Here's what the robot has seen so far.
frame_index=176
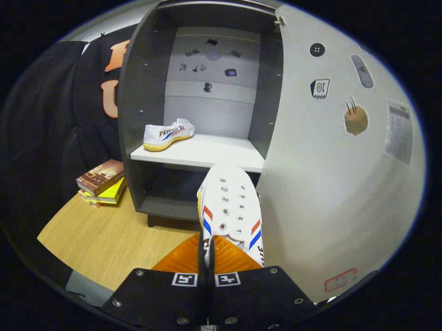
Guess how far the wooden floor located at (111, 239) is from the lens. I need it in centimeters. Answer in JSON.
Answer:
{"result_cm": 33.6}
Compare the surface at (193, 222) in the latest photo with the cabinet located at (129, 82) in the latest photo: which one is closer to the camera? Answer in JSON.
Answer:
{"result": "cabinet located at (129, 82) in the latest photo"}
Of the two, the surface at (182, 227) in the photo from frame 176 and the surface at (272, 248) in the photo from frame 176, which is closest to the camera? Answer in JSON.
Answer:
{"result": "surface at (272, 248) in the photo from frame 176"}
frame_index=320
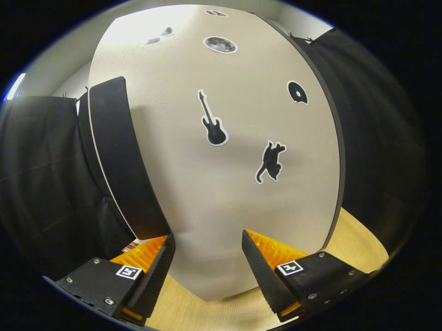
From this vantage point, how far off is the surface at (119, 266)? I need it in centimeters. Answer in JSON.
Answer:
{"result_cm": 5.9}
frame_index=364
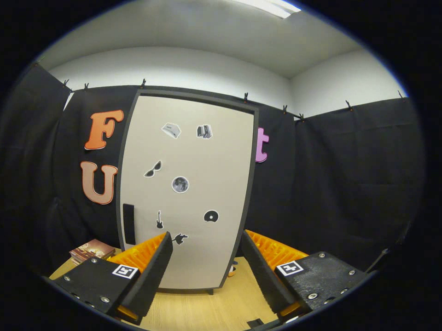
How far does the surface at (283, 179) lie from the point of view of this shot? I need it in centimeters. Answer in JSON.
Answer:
{"result_cm": 106.8}
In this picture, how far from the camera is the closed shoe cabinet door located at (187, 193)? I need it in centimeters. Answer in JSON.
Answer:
{"result_cm": 34.3}
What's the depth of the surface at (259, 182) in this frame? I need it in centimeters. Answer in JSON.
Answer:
{"result_cm": 102.6}
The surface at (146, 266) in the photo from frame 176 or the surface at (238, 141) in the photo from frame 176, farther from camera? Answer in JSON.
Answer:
{"result": "surface at (238, 141) in the photo from frame 176"}
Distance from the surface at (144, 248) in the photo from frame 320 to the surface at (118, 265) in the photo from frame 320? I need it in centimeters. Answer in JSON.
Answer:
{"result_cm": 4.0}
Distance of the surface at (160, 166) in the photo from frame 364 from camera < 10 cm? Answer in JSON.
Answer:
{"result": false}
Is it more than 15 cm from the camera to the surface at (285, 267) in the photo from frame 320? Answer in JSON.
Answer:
{"result": false}
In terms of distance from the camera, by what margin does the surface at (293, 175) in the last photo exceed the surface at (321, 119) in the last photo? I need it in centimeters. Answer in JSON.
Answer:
{"result_cm": 21.6}
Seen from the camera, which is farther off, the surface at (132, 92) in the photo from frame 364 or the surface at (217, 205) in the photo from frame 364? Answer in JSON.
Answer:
{"result": "surface at (132, 92) in the photo from frame 364"}
